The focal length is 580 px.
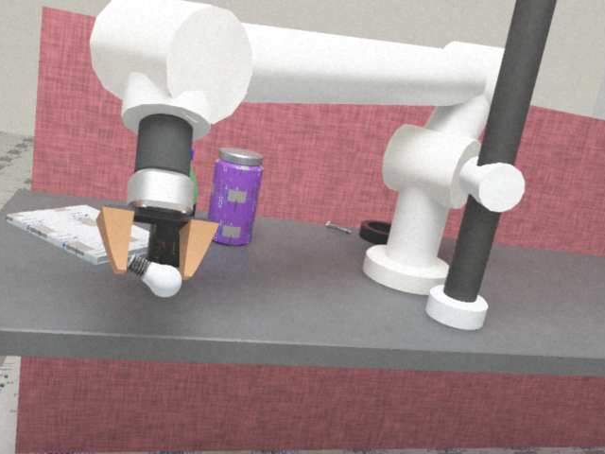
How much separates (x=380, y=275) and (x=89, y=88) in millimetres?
701

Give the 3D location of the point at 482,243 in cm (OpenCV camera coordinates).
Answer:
(23.3, 2.1, 73.9)

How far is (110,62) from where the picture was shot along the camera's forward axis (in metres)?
0.54

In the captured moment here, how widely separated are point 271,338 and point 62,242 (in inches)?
13.12

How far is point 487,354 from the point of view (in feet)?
2.33

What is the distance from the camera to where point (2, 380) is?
1.60m

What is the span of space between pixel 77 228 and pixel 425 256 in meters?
0.51

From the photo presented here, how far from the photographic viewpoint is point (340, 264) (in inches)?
36.64

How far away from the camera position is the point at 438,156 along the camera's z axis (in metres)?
0.81

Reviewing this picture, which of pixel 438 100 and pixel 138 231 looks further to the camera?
pixel 138 231

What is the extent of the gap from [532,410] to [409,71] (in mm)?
1338

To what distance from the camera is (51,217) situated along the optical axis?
0.86 metres

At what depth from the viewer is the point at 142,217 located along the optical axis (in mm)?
499

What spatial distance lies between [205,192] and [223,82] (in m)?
0.74

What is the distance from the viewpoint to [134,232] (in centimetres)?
86.5

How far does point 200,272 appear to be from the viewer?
786 millimetres

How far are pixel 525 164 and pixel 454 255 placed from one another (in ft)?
2.58

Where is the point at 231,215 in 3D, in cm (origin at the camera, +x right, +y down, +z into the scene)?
(-11.0, -1.8, 89.5)

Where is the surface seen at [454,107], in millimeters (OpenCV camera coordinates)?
(227, -178, 854)
